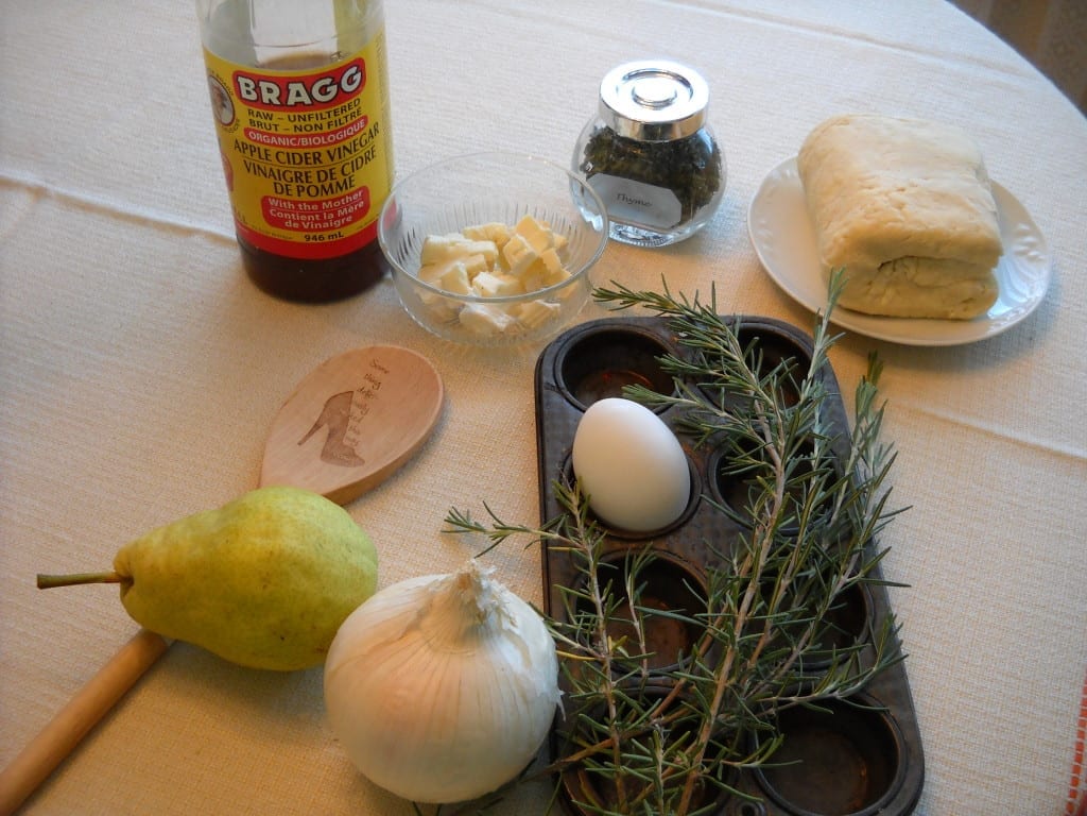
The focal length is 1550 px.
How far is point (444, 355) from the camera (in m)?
0.74
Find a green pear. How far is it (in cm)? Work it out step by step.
Location: (251, 578)
Edge pixels: (38, 584), (374, 568)
Span in pixels = √((374 - 38)² + (584 - 568)²) = 336 px
Real span ≈ 12.9 cm
Depth = focal length × real span / span in pixels = 1550 × 12.9 / 336 = 59.5 cm
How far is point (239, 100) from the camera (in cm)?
67.4
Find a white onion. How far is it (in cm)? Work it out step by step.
Location: (443, 685)
Edge pixels: (347, 753), (540, 618)
Span in pixels = √((540 - 347)² + (753 - 618)²) = 236 px
Real span ≈ 8.4 cm
Depth = focal length × real span / span in pixels = 1550 × 8.4 / 236 = 55.2 cm
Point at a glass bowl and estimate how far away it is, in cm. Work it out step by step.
Location: (505, 283)
Edge pixels: (381, 248), (605, 243)
Span in pixels = √((605 - 381)² + (248 - 243)²) = 224 px
Real span ≈ 11.1 cm
Depth = focal length × real span / span in pixels = 1550 × 11.1 / 224 = 76.8 cm
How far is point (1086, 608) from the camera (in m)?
0.66
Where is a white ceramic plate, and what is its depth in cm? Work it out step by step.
Location: (809, 283)
Edge pixels: (753, 239), (1044, 296)
Span in pixels = √((1044 - 753)² + (296 - 239)²) = 297 px
Real span ≈ 14.8 cm
Depth = focal length × real span / span in pixels = 1550 × 14.8 / 297 = 77.2 cm
